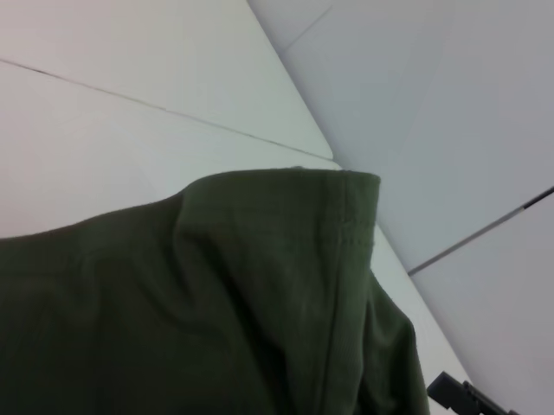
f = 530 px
point (441, 42) / point (270, 162) distance (centimetres)	30.7
camera proximity point (122, 149) vs point (512, 314)	point (122, 149)
point (441, 42) distance from lens (centimetres)	69.0
larger camera distance point (270, 162) or point (57, 164)	point (270, 162)
depth reading for point (146, 74) (centimetres)	45.8
point (384, 67) z distance from camera (centimetres)	73.2
d(point (384, 67), point (57, 164)) (centimetres)	53.5
